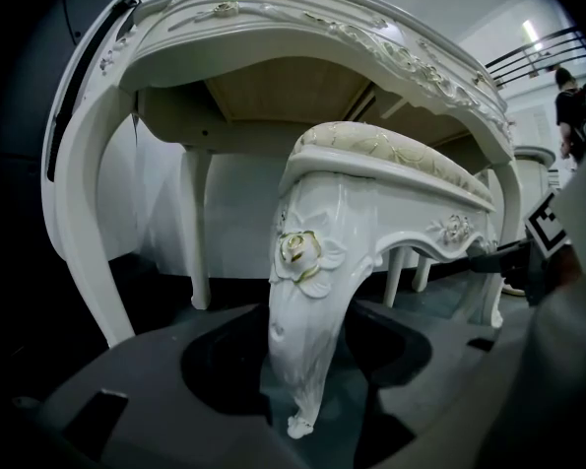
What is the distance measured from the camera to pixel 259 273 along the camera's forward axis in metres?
0.555

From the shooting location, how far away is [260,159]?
1.566ft

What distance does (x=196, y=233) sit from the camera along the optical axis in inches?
16.71

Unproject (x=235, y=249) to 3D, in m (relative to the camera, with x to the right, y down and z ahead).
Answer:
(-0.210, 0.057, 0.532)

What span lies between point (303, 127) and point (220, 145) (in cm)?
25.4

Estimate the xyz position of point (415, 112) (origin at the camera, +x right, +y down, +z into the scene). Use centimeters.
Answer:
(29.6, -30.1, 23.3)

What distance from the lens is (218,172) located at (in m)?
0.474

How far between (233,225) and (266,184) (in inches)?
7.21

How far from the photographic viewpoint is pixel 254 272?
0.553 metres

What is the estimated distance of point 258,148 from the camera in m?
0.400

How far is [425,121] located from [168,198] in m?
0.870

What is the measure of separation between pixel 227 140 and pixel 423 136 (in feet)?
1.984

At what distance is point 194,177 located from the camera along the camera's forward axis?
0.392 m

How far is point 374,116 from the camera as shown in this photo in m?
0.292

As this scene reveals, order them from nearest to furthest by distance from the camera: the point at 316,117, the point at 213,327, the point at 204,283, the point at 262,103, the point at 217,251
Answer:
the point at 213,327, the point at 262,103, the point at 316,117, the point at 204,283, the point at 217,251

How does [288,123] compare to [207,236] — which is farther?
[207,236]

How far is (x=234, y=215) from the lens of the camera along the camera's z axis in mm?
509

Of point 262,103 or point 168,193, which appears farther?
point 168,193

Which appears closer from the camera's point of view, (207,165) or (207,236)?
(207,165)

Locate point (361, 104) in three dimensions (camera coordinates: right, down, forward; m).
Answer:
(0.153, -0.298, 0.253)

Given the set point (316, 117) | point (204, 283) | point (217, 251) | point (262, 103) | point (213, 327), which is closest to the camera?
point (213, 327)

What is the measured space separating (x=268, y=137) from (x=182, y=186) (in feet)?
0.978

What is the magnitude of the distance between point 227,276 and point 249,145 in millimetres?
469
